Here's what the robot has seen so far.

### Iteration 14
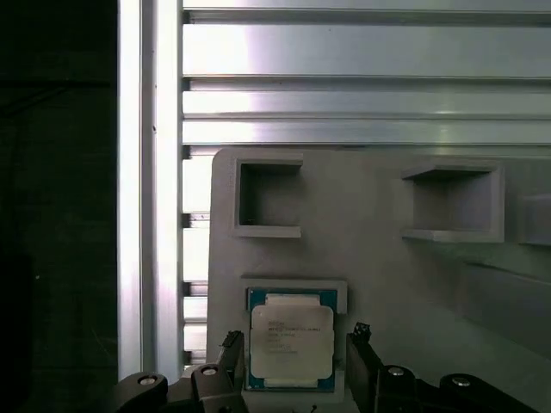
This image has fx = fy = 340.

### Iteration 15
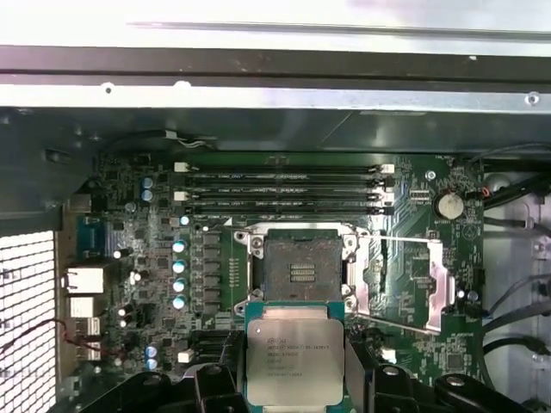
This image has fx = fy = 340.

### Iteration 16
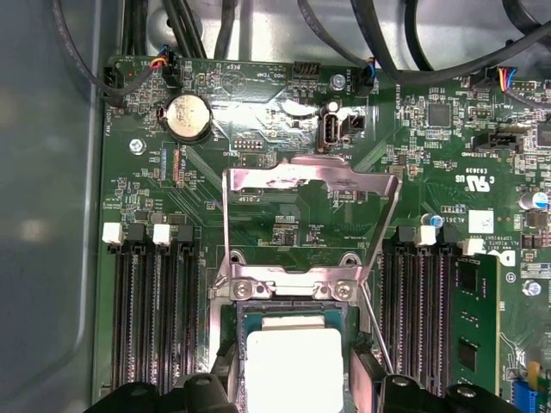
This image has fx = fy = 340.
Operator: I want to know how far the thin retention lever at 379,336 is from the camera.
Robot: The depth is 14.9 centimeters.
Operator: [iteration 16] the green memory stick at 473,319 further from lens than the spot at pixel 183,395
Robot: yes
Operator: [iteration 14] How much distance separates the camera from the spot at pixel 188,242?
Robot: Roughly 19.8 centimeters.
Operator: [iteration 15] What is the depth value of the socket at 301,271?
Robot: I'd estimate 25.9 centimeters.
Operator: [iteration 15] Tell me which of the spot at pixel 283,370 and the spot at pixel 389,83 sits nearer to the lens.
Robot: The spot at pixel 389,83 sits closer.
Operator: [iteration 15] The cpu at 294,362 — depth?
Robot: 15.0 centimeters from the camera.
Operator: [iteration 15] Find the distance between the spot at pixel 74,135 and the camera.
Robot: Roughly 18.4 centimeters from the viewpoint.
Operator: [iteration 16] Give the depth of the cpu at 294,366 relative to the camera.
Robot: Around 14.8 centimeters.
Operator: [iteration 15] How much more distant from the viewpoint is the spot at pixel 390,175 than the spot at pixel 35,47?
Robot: It's 14.5 centimeters farther away.
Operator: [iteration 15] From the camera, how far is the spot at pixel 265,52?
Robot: The spot at pixel 265,52 sits about 10.7 centimeters away.
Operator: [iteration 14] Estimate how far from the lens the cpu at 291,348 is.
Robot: Somewhere near 17.6 centimeters.
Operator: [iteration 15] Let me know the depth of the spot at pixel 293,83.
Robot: Depth: 10.8 centimeters.
